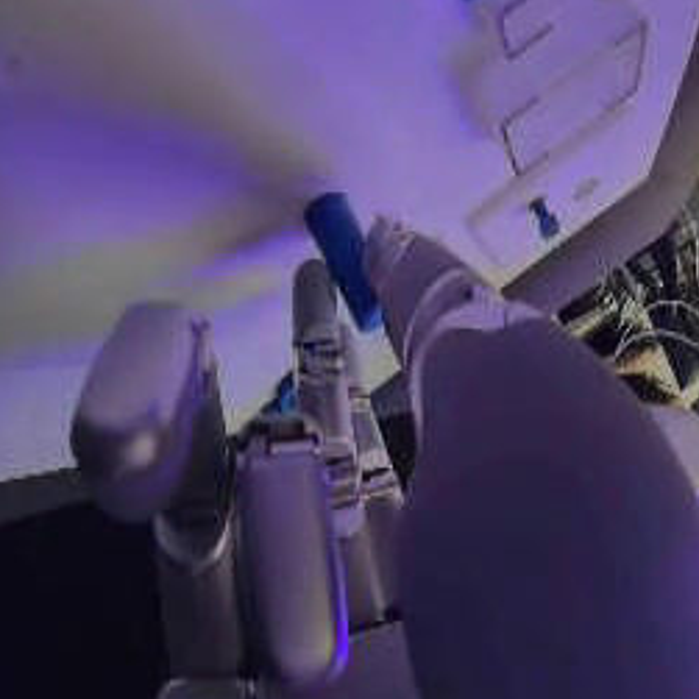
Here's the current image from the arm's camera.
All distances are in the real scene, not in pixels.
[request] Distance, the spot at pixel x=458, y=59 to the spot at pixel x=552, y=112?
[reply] 1.7 inches
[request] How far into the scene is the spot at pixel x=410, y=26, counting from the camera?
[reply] 3.7 inches
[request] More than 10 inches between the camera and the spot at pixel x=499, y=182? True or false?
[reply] false
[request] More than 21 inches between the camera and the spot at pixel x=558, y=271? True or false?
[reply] false
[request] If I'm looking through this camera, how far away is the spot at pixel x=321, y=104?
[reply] 4.1 inches
